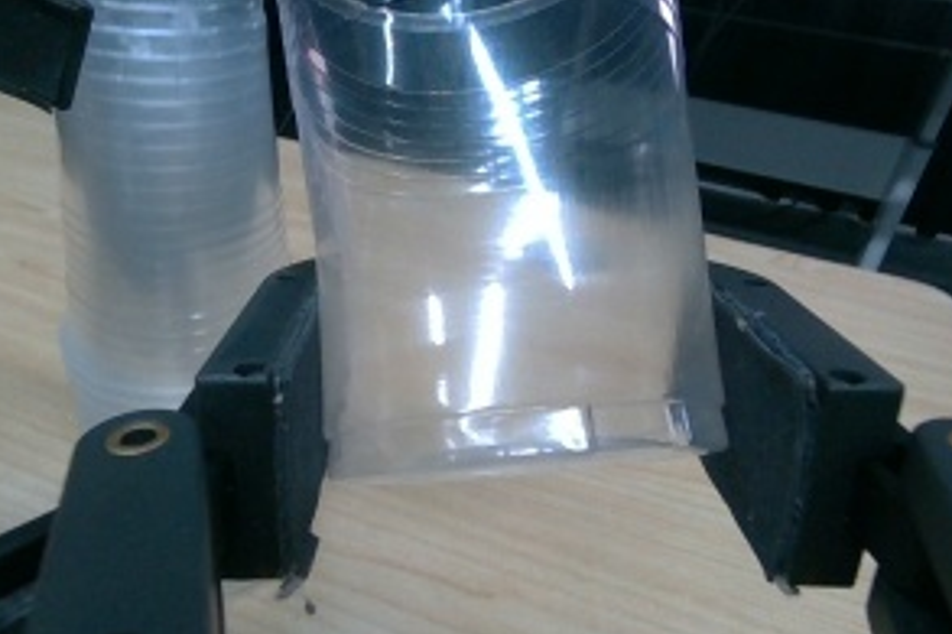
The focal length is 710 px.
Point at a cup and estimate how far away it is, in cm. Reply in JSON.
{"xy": [501, 199], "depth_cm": 7.6}
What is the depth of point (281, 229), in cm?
19.6
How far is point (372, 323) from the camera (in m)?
0.078
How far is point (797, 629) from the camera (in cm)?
24.3
